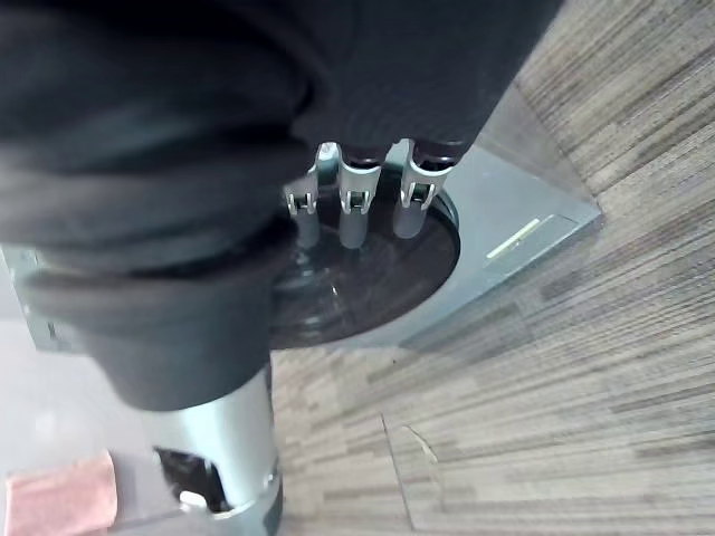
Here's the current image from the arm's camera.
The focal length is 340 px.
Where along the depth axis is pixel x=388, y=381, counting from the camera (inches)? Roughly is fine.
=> 40
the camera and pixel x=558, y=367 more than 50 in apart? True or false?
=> False
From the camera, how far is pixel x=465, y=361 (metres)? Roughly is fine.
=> 0.79
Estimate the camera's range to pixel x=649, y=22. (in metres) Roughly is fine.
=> 0.51
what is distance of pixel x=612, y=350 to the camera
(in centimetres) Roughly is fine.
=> 56
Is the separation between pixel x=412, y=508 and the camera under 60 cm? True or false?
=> False
